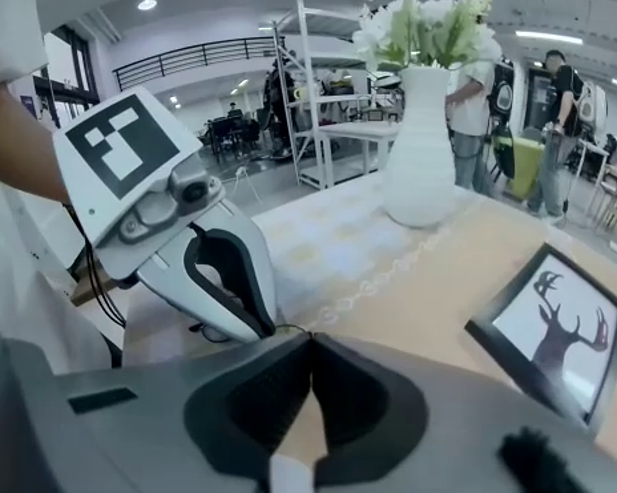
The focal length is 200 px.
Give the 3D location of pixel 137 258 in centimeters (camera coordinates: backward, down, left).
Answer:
(-10.8, 0.9, 11.1)

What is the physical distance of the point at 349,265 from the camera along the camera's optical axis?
0.228 m

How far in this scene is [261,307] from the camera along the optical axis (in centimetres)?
14.9

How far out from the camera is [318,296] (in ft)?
0.657

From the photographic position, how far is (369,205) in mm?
329

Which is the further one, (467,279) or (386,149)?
(386,149)

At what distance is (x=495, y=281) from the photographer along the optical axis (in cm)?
16.8

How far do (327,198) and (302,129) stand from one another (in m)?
2.243

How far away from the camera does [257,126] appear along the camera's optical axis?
341.8 centimetres

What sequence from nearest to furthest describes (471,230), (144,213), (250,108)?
1. (144,213)
2. (471,230)
3. (250,108)

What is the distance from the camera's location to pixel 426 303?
0.171 m

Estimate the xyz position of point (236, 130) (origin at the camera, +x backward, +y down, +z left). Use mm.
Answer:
(-3319, -2171, 1393)

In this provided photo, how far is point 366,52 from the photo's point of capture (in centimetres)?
17.3

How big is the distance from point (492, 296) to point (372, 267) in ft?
0.437

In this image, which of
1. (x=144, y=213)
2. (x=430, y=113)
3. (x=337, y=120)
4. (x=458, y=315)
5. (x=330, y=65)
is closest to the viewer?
(x=144, y=213)

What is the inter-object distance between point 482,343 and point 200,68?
6016 millimetres

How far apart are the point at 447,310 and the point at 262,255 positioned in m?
0.176

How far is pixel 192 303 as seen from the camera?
0.403 feet

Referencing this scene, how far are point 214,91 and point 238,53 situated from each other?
3.614ft

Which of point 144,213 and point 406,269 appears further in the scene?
point 406,269

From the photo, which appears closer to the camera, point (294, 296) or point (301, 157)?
point (294, 296)

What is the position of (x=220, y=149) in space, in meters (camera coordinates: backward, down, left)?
(-3.412, -1.843, 1.715)

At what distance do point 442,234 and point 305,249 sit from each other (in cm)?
19.0
